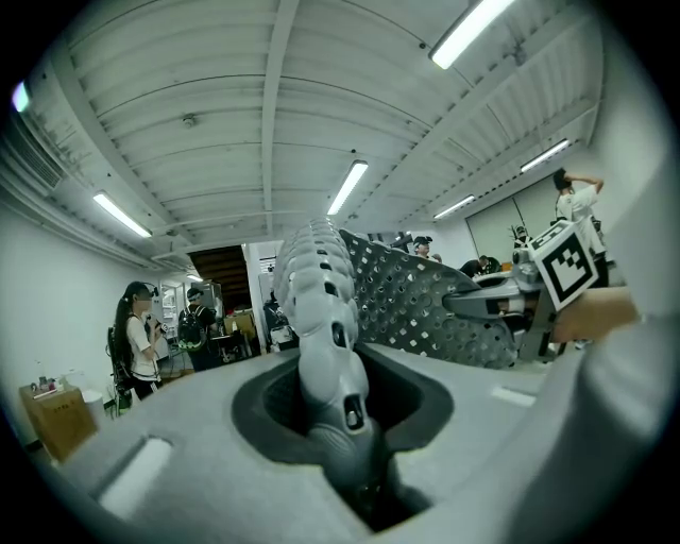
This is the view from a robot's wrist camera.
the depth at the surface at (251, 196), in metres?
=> 2.018 metres, roughly.
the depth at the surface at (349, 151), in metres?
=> 1.673 metres, roughly.
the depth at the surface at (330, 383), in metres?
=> 0.071 metres, roughly.
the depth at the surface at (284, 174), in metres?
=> 1.822 metres, roughly.
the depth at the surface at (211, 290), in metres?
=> 2.583 metres, roughly.
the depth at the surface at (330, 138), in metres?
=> 1.448 metres, roughly.
